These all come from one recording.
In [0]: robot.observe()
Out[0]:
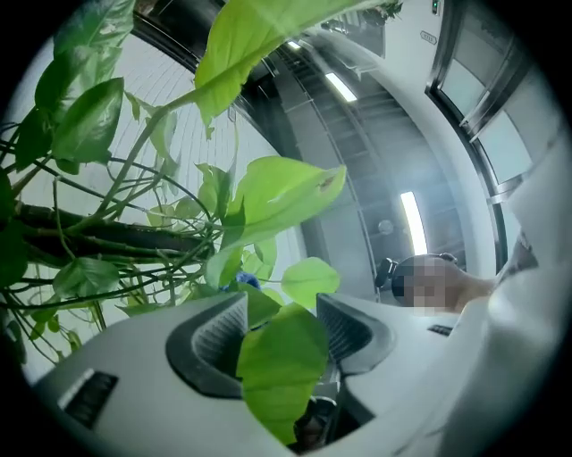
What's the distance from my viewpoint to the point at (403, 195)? about 5.1 ft
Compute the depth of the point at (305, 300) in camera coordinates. about 1.0 ft
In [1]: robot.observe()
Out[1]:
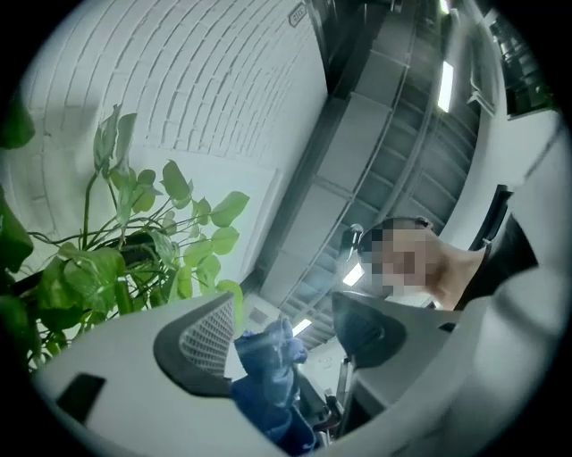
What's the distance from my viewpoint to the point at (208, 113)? about 1.6 ft
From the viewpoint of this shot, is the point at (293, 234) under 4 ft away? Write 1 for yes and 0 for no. 0
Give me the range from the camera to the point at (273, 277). about 8.6 ft
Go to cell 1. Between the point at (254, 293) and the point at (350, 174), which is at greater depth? the point at (254, 293)
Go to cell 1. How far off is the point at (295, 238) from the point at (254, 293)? about 6.9 ft
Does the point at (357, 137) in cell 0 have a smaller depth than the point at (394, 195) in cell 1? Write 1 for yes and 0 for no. 0
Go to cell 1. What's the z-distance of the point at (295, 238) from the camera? about 7.2 ft
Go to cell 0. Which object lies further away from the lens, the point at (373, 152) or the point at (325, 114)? the point at (325, 114)
